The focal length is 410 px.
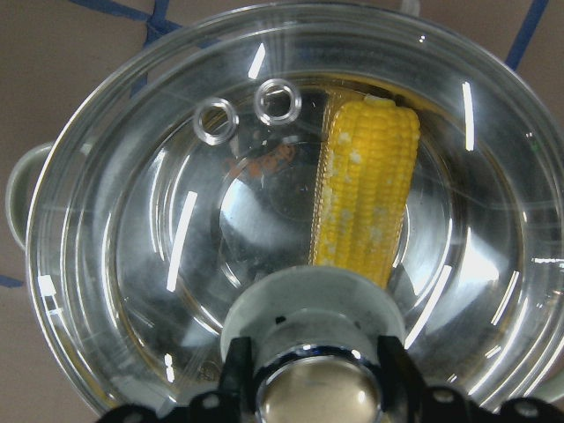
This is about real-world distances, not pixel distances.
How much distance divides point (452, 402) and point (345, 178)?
0.130m

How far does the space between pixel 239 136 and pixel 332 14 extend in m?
0.098

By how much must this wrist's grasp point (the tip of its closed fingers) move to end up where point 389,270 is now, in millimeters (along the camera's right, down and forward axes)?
(49, -23, 78)

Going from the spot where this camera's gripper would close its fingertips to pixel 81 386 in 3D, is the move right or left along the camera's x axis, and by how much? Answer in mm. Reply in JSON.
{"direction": "left", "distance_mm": 108}

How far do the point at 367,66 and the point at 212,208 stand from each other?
0.495 ft

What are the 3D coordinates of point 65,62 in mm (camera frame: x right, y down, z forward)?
(-156, -107, 292)

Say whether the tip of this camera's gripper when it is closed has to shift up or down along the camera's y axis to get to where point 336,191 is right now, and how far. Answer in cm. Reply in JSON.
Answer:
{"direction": "up", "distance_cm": 6.8}

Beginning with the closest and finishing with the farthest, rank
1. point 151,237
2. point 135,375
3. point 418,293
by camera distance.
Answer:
point 135,375, point 151,237, point 418,293

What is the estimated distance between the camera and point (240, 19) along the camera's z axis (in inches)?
6.24

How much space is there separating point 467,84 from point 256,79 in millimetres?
87

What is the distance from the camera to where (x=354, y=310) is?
153 millimetres

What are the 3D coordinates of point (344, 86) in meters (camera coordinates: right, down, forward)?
(0.030, -0.062, 0.204)

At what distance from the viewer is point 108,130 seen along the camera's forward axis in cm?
17.3

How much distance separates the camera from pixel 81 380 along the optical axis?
0.640ft

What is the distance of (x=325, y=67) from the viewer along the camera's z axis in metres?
0.171

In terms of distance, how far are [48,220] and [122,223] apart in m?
0.037

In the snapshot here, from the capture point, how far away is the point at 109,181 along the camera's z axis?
0.188 metres

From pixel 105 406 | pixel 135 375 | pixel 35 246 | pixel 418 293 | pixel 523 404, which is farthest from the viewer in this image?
pixel 418 293

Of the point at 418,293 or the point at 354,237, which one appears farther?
the point at 418,293

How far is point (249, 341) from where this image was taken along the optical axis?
0.492 feet

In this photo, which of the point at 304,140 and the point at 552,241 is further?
the point at 304,140

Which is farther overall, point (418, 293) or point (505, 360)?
point (418, 293)

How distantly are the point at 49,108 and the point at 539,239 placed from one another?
0.328 meters

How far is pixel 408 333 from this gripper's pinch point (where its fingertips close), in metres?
0.140

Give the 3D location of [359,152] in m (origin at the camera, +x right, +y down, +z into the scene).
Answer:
(0.039, -0.031, 0.211)

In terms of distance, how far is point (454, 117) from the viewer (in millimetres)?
181

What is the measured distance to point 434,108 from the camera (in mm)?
184
